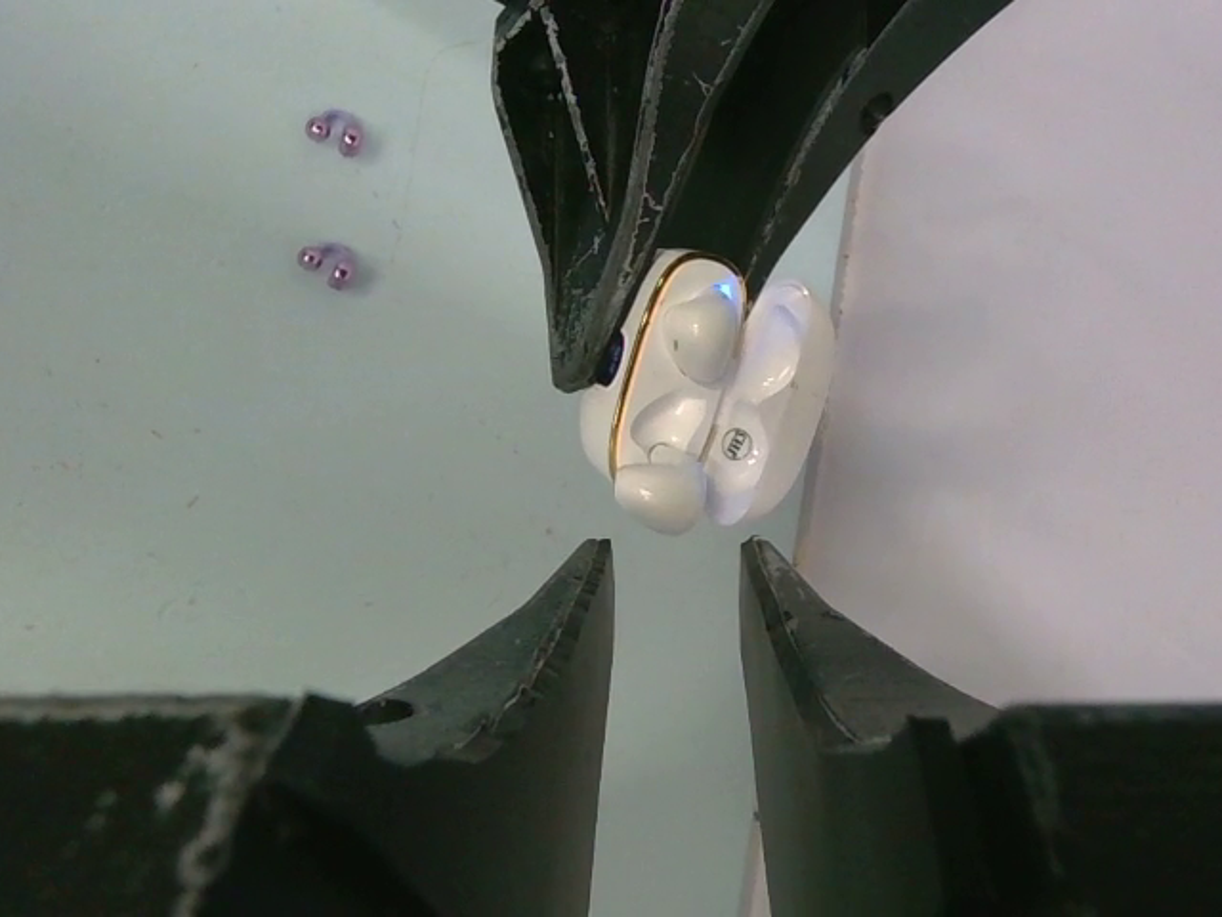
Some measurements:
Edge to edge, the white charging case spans 43 millimetres.
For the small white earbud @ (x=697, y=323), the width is 15 millimetres.
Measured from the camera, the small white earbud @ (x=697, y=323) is 163 millimetres away.
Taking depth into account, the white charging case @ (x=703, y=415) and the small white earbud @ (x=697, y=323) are 19 millimetres apart.
